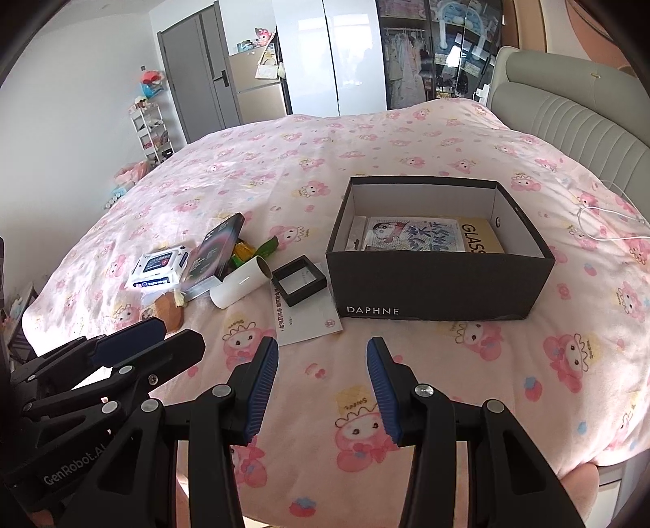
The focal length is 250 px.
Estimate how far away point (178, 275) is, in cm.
42.2
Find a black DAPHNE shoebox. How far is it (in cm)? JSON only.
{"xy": [439, 297], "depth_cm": 29.1}
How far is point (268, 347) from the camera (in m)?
0.109
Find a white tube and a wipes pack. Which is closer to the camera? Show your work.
White tube: pixel (240, 284), depth ≈ 36.2 cm
Wipes pack: pixel (157, 269), depth ≈ 42.6 cm
Comparison: 36.2 < 42.6
Closer: white tube
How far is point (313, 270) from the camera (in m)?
0.396
